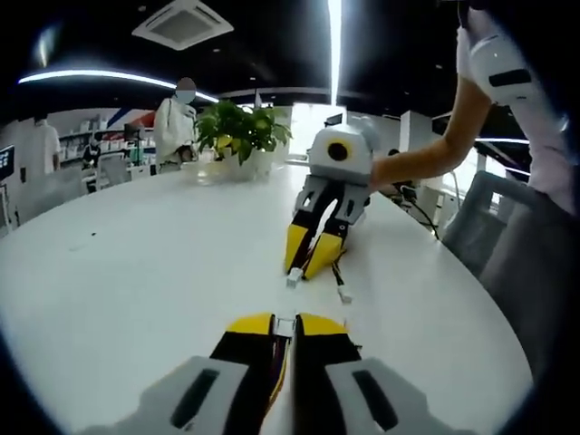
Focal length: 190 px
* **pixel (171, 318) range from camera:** 10.8 cm
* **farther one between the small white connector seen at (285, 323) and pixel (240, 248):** Pixel (240, 248)
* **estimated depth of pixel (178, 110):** 113.5 cm
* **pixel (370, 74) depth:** 290.6 cm
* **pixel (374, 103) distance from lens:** 419.3 cm
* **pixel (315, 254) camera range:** 17.5 cm
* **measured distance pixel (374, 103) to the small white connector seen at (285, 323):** 592.7 cm
